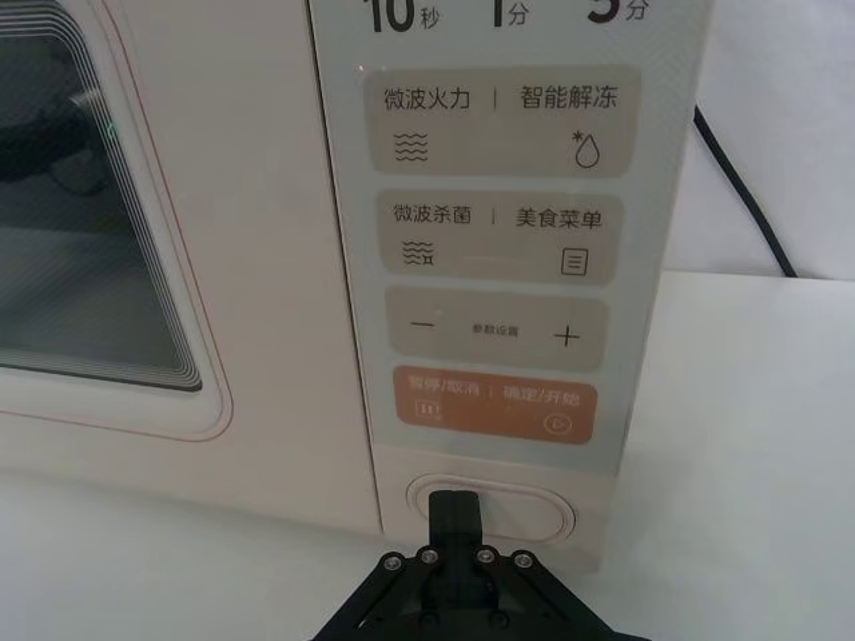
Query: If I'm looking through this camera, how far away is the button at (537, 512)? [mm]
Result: 177 mm.
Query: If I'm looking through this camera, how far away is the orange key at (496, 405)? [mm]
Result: 156 mm.
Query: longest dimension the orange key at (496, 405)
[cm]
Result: 5.9 cm.
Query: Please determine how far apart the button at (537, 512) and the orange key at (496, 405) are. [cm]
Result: 4.7 cm.
